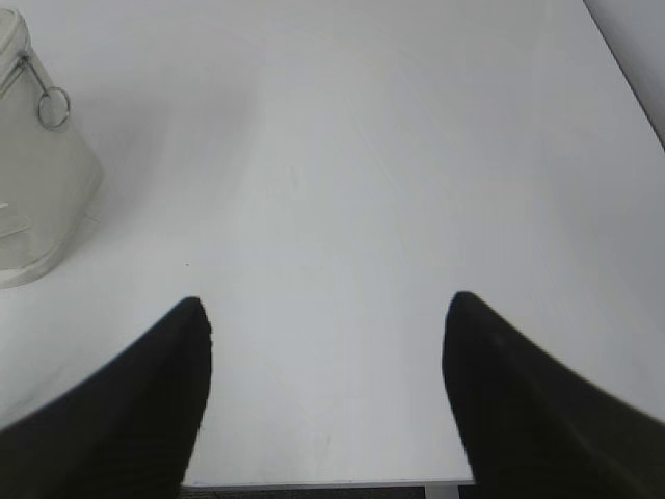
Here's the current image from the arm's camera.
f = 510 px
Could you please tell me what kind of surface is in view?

It is a smooth, plain, pale surface that looks like a tabletop.

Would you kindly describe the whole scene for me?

A pale, mostly empty surface fills most of the view. A greyish object with a small ring on its side is partly visible at the left edge. Two dark, blurry gripper fingers reach in from the bottom corners.

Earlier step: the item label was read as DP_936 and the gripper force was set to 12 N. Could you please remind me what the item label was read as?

The item label was read as DP_936.

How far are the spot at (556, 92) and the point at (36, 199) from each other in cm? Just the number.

43.5

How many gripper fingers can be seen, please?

Two gripper fingers can be seen.

